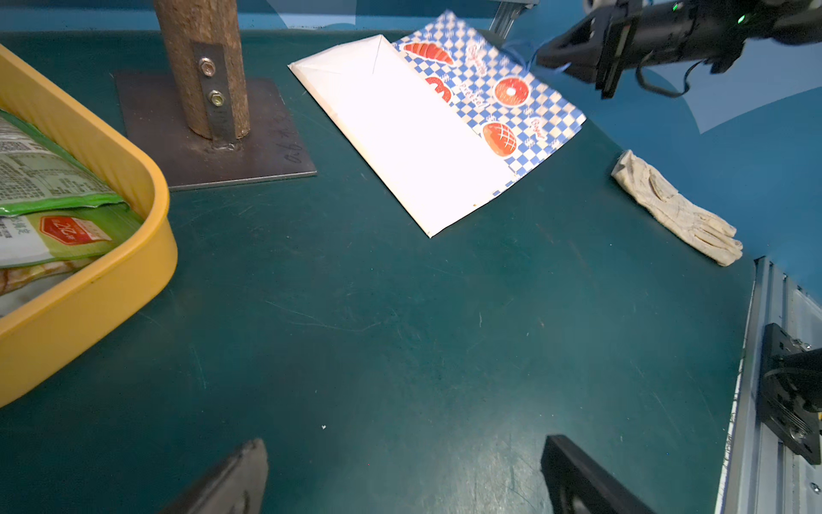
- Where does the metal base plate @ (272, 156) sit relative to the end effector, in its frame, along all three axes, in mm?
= left by 124 / up by 58 / forward by 223
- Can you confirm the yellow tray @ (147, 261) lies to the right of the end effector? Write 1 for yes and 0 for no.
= 0
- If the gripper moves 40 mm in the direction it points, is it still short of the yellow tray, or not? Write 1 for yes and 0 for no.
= 1
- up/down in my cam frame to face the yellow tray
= up
